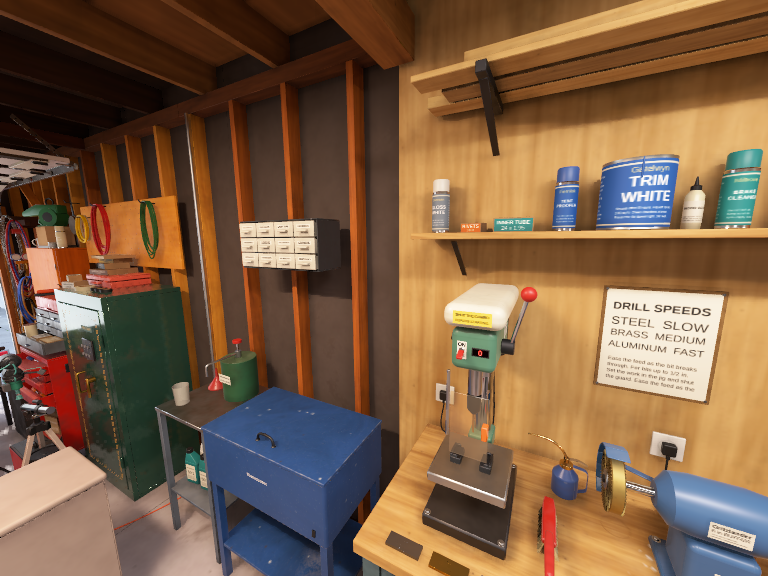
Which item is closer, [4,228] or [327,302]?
[327,302]

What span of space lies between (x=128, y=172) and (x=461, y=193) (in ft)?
9.239

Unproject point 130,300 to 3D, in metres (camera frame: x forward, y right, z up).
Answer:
(1.972, -1.643, -0.081)

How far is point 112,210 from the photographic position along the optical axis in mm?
2524

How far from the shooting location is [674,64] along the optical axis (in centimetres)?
84.0

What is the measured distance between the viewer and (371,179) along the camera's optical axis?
148.4 centimetres

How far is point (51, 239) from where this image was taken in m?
2.815

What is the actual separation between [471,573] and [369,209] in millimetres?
1378

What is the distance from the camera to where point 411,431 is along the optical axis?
1491 millimetres

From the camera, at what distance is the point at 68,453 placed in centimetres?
147.0

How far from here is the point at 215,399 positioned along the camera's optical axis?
1.815m

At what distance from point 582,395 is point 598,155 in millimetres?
835

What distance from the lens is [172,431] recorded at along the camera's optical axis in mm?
2259

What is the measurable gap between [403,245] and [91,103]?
8.958 ft

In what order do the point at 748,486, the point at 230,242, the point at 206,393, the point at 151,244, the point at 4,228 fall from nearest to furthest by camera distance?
the point at 748,486, the point at 206,393, the point at 230,242, the point at 151,244, the point at 4,228

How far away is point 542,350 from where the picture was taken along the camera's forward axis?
115.7 centimetres

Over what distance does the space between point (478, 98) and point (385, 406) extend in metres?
1.463

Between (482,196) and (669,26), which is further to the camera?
(482,196)

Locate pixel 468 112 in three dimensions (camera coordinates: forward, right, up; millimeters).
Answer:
(1152, 320, 664)

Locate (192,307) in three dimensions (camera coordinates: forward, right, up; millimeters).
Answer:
(2380, -1498, -153)

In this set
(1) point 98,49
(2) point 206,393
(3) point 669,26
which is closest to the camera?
(3) point 669,26

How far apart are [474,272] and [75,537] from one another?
6.549 ft

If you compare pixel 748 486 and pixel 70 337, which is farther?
pixel 70 337
